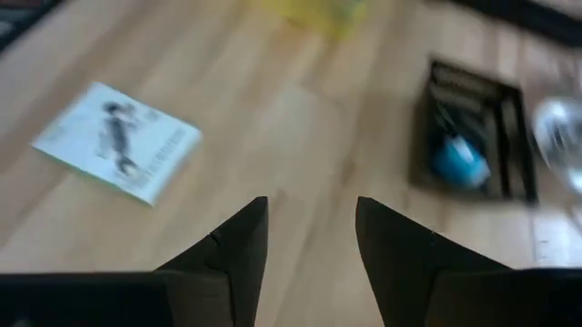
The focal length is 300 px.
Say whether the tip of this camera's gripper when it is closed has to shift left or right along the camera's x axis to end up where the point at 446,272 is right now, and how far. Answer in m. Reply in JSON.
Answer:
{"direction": "right", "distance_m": 0.019}

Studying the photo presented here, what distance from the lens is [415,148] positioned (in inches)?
13.14

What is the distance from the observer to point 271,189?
28.7cm

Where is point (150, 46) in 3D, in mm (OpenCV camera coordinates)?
(-160, -133, 340)

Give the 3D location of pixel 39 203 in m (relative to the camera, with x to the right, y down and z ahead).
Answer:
(-0.212, 0.036, 0.248)

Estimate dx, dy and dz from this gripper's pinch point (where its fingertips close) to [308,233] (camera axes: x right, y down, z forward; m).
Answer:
(0.007, 0.048, 0.165)

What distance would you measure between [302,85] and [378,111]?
0.312 ft

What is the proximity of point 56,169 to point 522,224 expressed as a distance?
464mm

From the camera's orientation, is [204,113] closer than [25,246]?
No

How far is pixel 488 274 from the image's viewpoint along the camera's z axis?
4.4 centimetres

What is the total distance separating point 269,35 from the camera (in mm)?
377

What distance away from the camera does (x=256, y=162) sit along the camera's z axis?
297mm

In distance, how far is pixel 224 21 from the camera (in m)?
0.38

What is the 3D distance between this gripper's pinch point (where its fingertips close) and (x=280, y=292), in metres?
0.17

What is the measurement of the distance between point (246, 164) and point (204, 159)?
0.04 m

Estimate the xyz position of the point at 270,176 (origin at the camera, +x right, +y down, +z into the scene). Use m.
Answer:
(-0.019, 0.015, 0.293)

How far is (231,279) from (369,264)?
1.88 inches

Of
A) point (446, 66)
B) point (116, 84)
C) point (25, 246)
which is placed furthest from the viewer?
point (446, 66)

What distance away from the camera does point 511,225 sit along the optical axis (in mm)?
311

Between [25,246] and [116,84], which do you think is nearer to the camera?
[25,246]

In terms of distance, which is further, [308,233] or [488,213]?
[488,213]

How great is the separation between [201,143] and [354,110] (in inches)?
6.91

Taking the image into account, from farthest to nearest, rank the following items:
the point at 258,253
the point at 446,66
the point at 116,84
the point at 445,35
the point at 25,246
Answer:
the point at 445,35
the point at 446,66
the point at 116,84
the point at 25,246
the point at 258,253

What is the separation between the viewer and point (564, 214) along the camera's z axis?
1.070ft

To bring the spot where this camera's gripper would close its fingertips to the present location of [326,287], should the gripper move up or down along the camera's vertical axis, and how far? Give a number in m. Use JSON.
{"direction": "down", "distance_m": 0.091}

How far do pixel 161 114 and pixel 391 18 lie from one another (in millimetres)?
350

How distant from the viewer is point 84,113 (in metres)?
0.27
